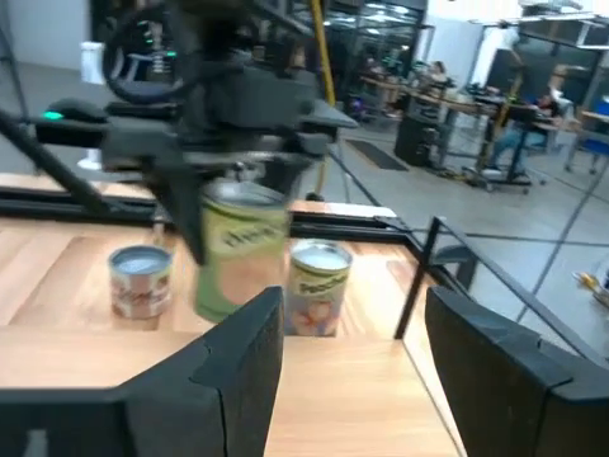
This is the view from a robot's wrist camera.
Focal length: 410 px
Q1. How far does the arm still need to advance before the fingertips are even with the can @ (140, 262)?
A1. Only counting the approach direction, the can @ (140, 262) is forward of the fingertip plane by 303 mm.

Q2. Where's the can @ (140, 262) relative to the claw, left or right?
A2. To reach the can @ (140, 262), the hand has to go left.

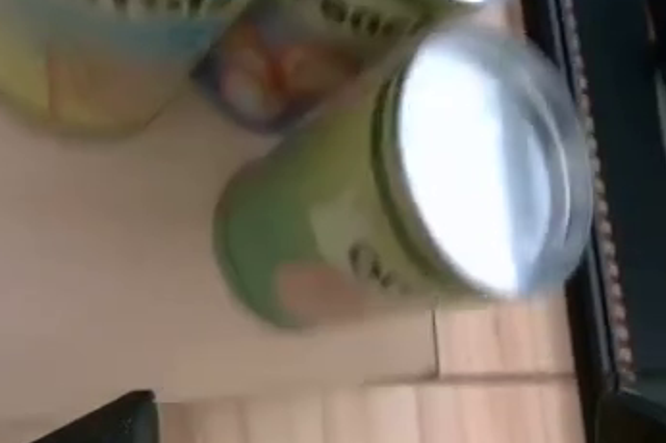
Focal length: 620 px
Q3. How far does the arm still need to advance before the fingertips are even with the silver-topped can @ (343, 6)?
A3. Only counting the approach direction, the silver-topped can @ (343, 6) is forward of the fingertip plane by 81 mm.

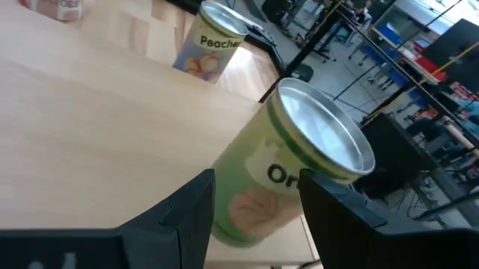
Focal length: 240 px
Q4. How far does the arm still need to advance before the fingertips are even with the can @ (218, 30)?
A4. Only counting the approach direction, the can @ (218, 30) is forward of the fingertip plane by 216 mm.

